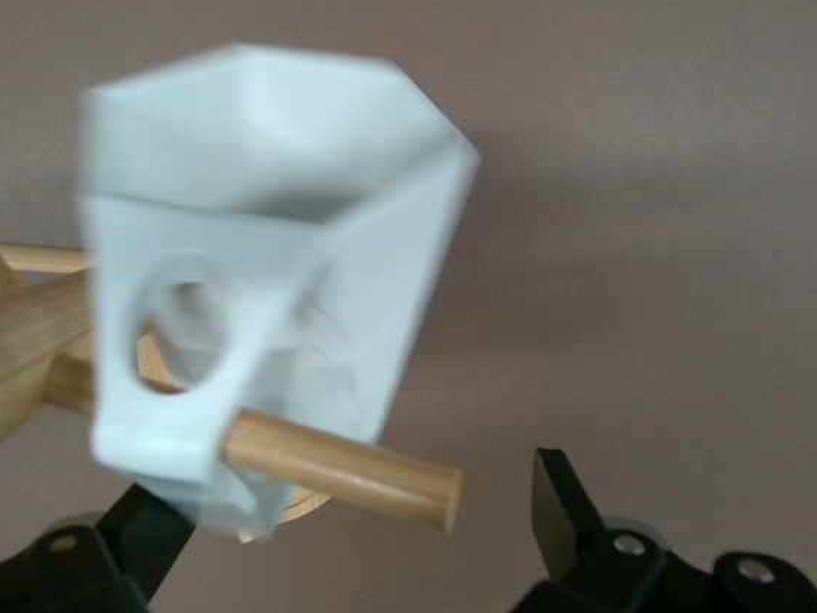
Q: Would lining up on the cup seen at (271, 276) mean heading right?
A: No
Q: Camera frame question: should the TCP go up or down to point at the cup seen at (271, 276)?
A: Up
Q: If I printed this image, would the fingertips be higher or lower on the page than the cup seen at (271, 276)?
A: Lower
